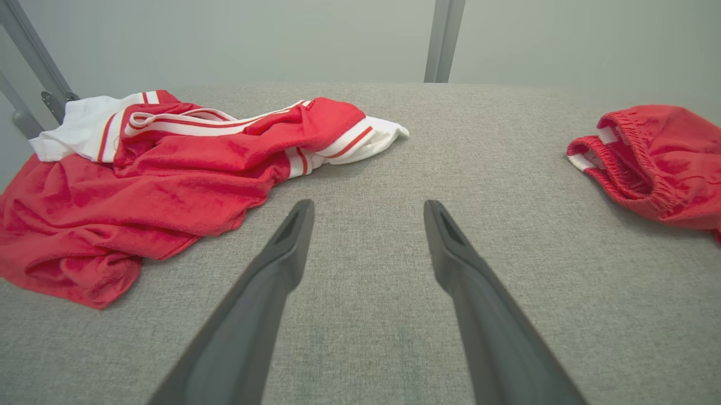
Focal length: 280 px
Estimate the distance from the camera to the spot at pixel (190,327). (in meters) Tell me briefly.
0.15 m.
How far is the spot at pixel (538,306) from me, looking through this camera, in meters? Answer in a sentence.
It's 0.16 m away.
Tell me the distance from the viewpoint to the spot at pixel (633,222). (in meters) Tell me briefly.
Around 0.20 m.
Compute the depth of the spot at pixel (213,173) in camera coordinates. (in meters) Answer in a sentence.
The spot at pixel (213,173) sits about 0.19 m away.
How far does the spot at pixel (591,232) sit from the spot at pixel (538,306), in meters? Tell me briefly.
Roughly 0.08 m in a straight line.
The spot at pixel (658,124) or the spot at pixel (449,63), farther from camera? Tell me briefly.
The spot at pixel (449,63), by depth.
